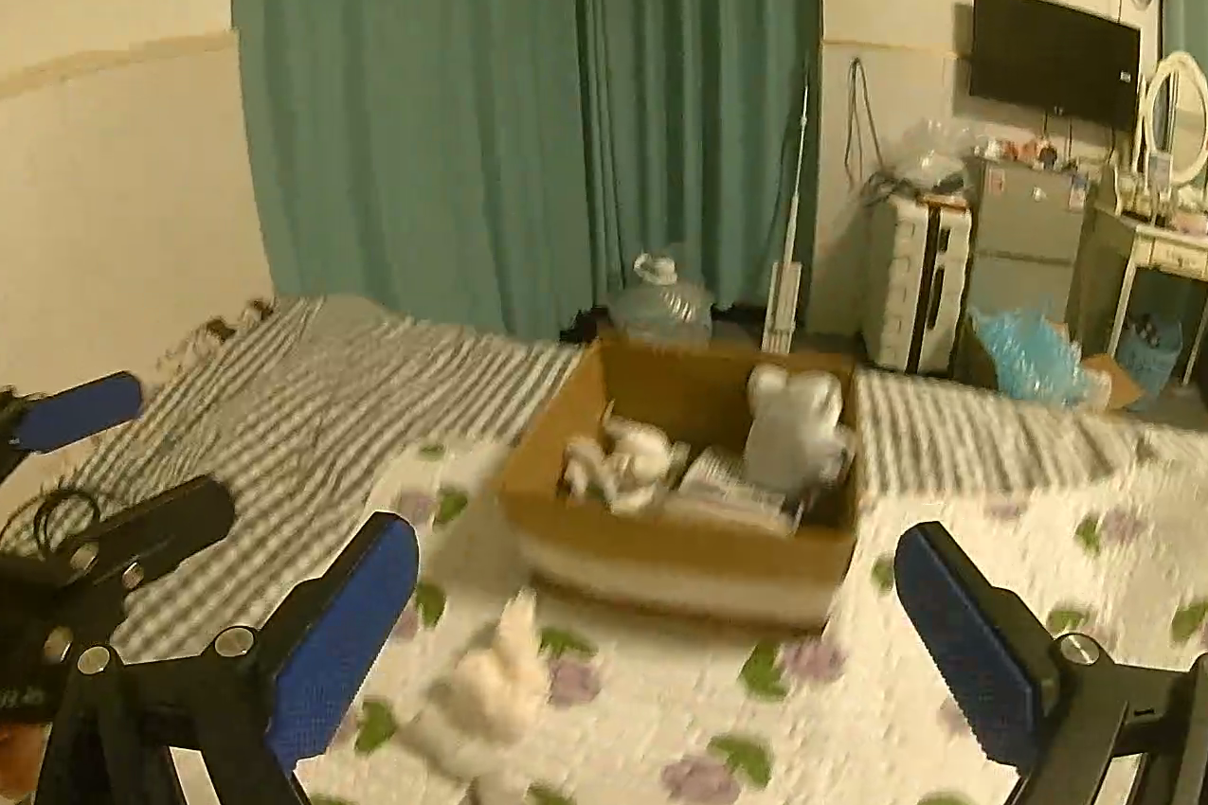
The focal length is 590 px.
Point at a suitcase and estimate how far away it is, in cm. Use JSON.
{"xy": [916, 277], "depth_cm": 170.1}
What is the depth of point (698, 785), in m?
0.27
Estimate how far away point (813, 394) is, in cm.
37.6
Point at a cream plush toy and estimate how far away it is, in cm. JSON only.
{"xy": [485, 703], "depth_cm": 27.8}
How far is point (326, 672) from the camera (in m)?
0.07
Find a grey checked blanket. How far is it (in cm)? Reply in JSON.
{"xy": [300, 400], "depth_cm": 53.9}
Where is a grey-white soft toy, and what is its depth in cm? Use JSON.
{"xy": [793, 428], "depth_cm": 36.8}
